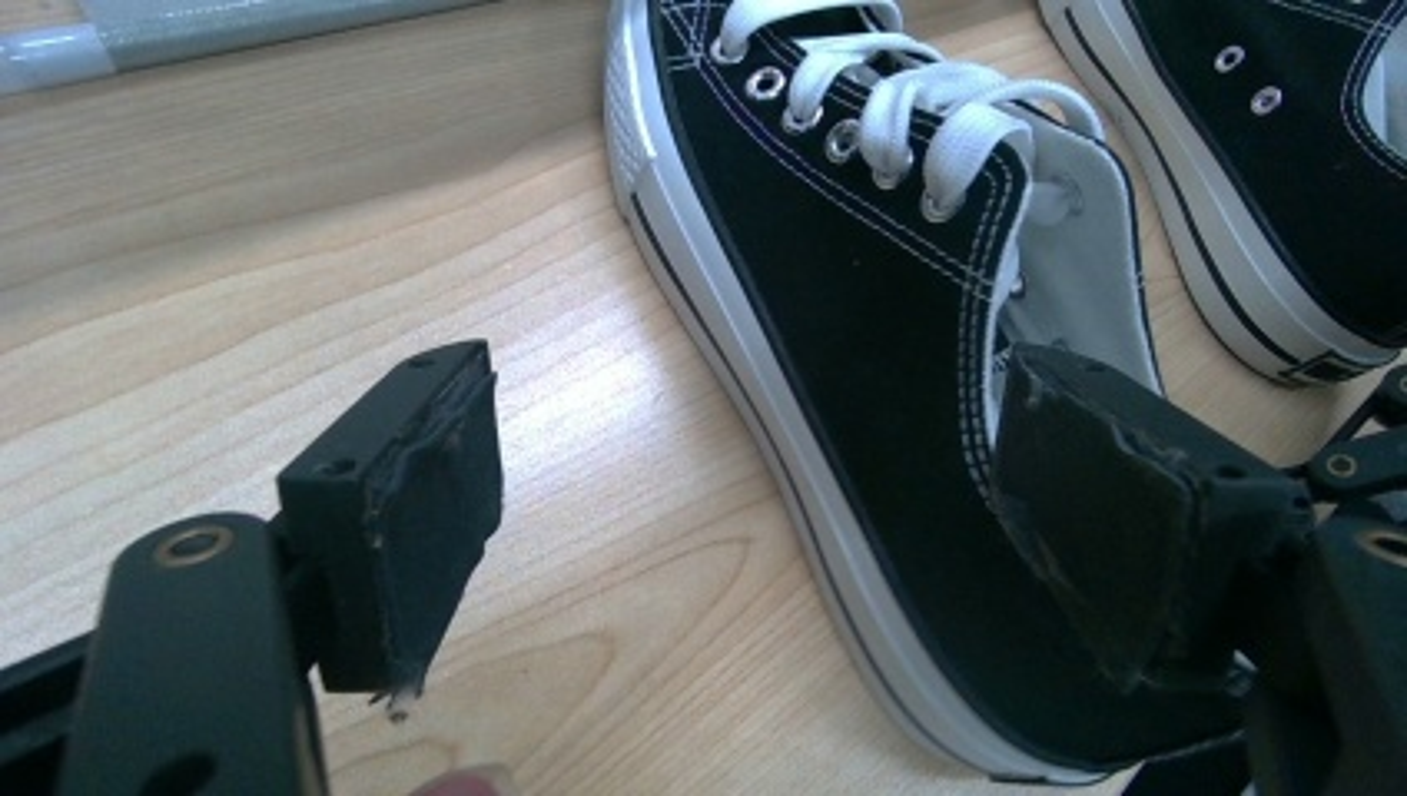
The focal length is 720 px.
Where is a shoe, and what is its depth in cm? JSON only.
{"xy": [881, 223], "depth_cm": 15.9}
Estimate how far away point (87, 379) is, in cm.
14.9
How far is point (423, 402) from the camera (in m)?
0.085
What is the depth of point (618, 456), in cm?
17.6
